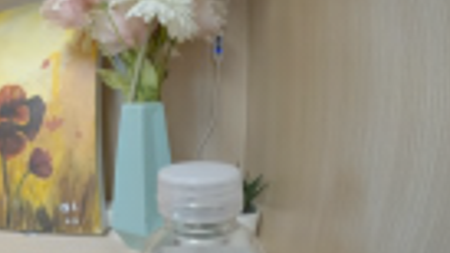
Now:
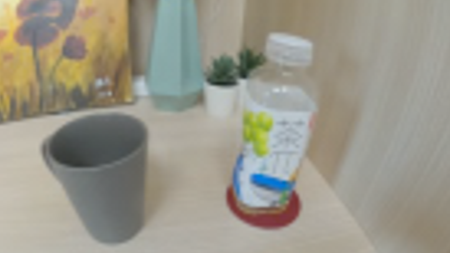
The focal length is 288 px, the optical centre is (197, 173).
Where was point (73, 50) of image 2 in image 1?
[40, 166]
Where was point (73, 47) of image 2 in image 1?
[40, 162]
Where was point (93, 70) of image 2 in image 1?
[59, 192]
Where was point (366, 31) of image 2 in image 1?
[383, 131]
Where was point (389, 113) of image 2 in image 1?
out of view
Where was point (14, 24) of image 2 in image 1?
out of view
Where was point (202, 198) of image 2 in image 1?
out of view
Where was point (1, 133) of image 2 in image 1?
out of view
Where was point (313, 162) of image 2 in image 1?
out of view
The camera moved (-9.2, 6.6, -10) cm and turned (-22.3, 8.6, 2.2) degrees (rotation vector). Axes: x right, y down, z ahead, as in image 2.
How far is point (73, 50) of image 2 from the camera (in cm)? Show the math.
Match in image 1: (40, 166)
Lens distortion: too large to triangulate
Depth by eye ≈ 42.8 cm
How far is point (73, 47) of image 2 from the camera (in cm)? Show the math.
Match in image 1: (40, 162)
Lens distortion: too large to triangulate
Depth by eye ≈ 42.5 cm
